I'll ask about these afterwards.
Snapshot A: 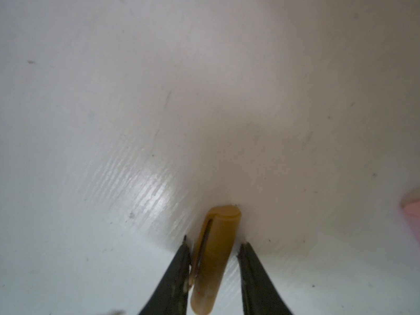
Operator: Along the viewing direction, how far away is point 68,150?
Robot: Roughly 82 millimeters
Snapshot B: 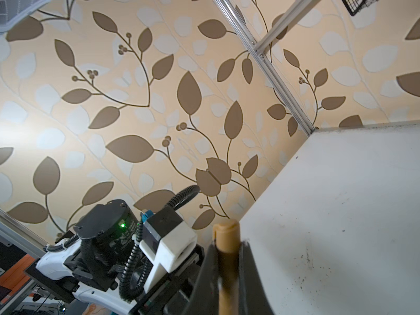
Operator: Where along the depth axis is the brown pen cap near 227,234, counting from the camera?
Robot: Roughly 85 millimeters
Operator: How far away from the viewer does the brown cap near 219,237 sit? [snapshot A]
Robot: Roughly 84 millimeters
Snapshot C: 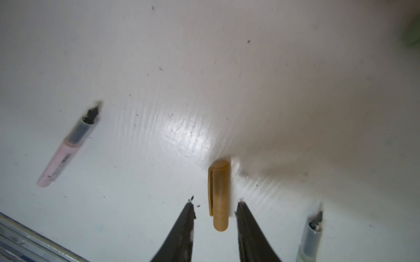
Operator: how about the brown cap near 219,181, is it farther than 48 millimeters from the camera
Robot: Yes
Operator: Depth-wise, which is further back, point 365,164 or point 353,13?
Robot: Point 365,164
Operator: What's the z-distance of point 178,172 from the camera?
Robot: Roughly 123 millimeters
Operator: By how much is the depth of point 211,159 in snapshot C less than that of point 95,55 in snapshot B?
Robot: 524 millimeters
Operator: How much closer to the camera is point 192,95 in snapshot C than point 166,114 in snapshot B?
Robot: 597 millimeters
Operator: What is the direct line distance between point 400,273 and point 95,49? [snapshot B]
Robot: Roughly 949 millimeters
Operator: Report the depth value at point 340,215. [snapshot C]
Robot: Roughly 110 millimeters
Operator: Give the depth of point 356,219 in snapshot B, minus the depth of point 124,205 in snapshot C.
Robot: 218 millimeters
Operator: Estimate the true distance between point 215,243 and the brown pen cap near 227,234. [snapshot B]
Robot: Roughly 9 millimeters
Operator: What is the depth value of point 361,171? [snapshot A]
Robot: Roughly 84 millimeters
